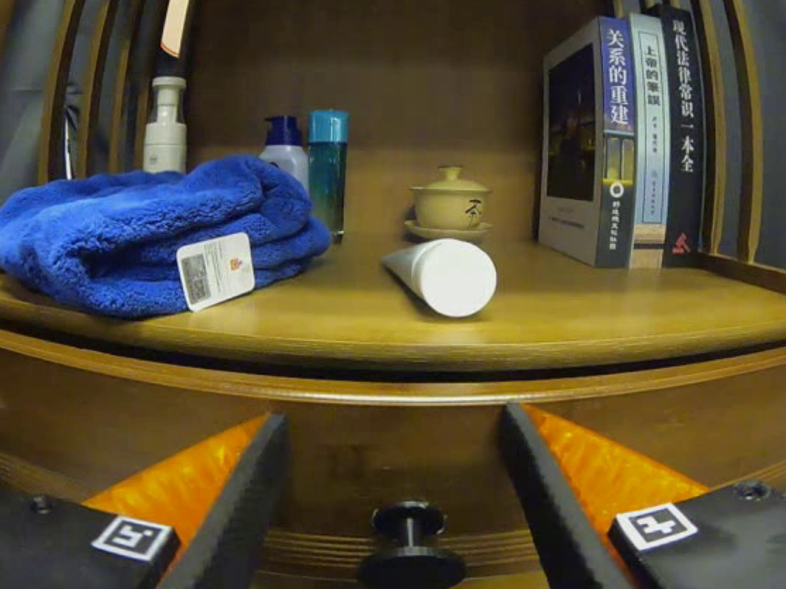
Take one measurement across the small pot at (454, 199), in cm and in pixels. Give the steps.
True size ≈ 7.3 cm
Edges: (414, 197), (488, 197)
Apparent size = 488 − 414 = 74 px
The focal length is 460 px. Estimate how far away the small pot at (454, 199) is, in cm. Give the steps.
Depth = focal length × true size / apparent size = 460 × 7.3 / 74 = 45.4 cm
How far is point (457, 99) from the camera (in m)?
0.533
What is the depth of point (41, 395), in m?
0.142
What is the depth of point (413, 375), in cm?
18.5
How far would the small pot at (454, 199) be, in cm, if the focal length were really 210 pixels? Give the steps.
Depth = focal length × true size / apparent size = 210 × 7.3 / 74 = 20.7 cm
